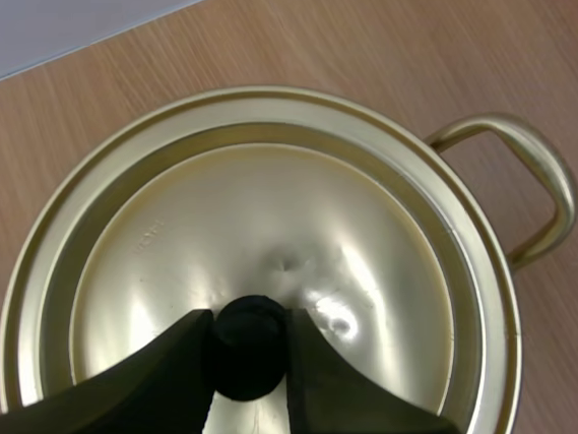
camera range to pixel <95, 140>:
220 mm
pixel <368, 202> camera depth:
143 mm
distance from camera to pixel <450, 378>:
134 mm
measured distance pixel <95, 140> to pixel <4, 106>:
59 mm
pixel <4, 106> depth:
225 mm
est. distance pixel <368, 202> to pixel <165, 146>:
77 mm
